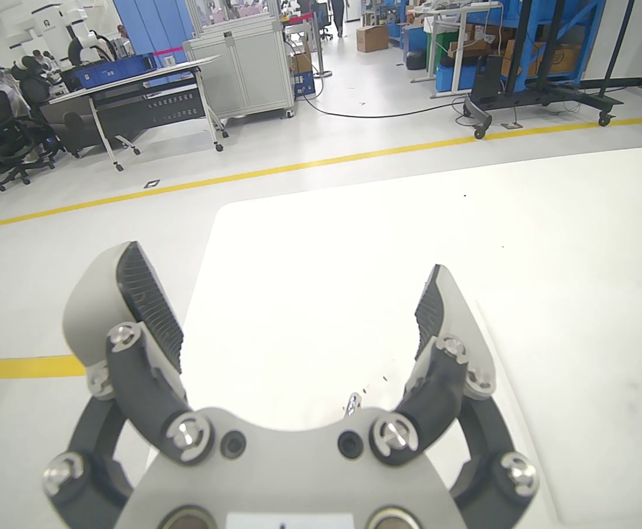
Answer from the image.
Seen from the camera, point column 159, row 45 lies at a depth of three hundred ninety centimetres.
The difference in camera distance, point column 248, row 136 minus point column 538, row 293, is two hundred three centimetres.
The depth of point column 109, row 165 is two hundred thirty-one centimetres.
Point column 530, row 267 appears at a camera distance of thirty-four centimetres.
